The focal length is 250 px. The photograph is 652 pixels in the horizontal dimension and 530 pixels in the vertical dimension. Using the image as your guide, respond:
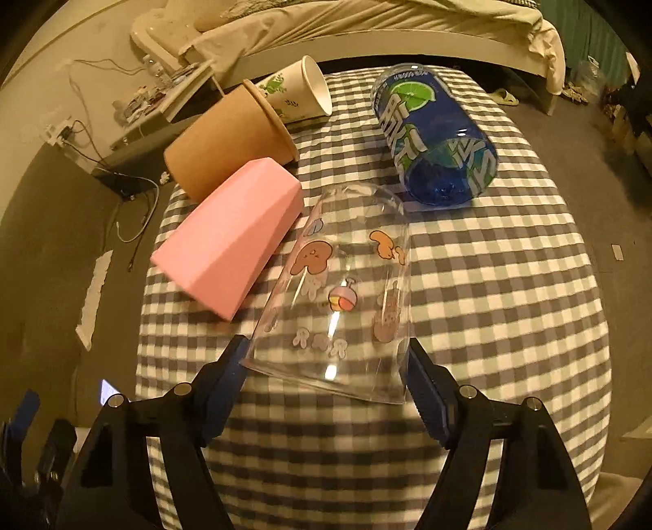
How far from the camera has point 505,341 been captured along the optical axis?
0.12 m

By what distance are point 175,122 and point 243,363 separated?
1.05 m

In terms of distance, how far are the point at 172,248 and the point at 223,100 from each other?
12.0 cm

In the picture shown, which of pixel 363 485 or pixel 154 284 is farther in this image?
pixel 154 284

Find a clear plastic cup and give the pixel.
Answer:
(346, 294)

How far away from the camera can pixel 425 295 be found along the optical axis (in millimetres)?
142

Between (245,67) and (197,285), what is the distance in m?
1.31

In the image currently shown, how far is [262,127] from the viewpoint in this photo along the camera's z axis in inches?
5.77

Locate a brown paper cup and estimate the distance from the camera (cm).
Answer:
[232, 139], 14.8 cm

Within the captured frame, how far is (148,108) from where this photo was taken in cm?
62.2

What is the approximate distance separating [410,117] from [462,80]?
230 mm

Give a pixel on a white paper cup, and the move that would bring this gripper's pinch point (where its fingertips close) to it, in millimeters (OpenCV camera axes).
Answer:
(298, 94), offset (-26, -198, 55)

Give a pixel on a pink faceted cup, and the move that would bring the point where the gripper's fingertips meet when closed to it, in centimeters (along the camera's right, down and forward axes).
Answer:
[232, 237], offset (-5.1, -5.6, -0.1)

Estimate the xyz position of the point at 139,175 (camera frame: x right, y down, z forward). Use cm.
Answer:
(-60.1, -31.7, 60.2)

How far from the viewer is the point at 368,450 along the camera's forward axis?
0.380ft

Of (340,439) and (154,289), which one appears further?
(154,289)

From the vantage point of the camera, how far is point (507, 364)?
113 mm

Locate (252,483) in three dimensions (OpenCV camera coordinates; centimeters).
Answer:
(-4.8, 13.9, 11.8)

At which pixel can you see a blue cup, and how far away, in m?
[436,135], 0.112 m

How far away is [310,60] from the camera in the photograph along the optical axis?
0.18m

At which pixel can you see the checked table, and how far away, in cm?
[509, 306], 12.5 cm

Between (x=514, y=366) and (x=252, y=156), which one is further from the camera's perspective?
(x=252, y=156)

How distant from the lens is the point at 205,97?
89.7cm
